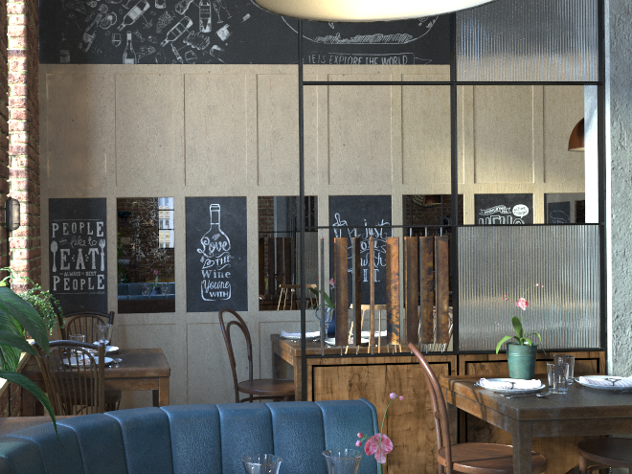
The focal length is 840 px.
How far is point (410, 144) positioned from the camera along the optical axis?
5903mm

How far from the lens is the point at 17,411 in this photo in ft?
12.7

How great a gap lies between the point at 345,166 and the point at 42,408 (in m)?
2.54

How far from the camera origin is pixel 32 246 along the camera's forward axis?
15.4 feet

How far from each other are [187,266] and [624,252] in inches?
103

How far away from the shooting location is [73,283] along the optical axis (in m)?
5.36

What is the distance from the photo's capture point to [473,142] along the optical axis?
6.00 meters

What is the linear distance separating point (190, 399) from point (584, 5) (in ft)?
10.7

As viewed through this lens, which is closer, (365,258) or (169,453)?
(169,453)

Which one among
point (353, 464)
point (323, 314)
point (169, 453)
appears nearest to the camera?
point (353, 464)

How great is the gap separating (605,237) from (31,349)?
310 centimetres

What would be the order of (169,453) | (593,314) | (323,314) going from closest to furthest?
1. (169,453)
2. (323,314)
3. (593,314)

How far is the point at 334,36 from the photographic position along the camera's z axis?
19.0 feet

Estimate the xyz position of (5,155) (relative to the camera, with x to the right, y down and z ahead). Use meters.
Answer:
(-1.34, -0.35, 3.51)

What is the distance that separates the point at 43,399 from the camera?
202 cm

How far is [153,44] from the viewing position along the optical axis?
18.0 ft

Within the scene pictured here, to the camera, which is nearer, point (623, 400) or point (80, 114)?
point (623, 400)

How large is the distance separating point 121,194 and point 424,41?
7.58 feet

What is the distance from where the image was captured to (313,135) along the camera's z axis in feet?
18.8

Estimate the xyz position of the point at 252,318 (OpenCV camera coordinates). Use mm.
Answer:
(-422, 543, 5634)

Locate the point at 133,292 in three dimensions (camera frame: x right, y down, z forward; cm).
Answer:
(-119, 37, 545)

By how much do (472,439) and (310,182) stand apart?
87.4 inches

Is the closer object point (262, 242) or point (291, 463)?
point (291, 463)
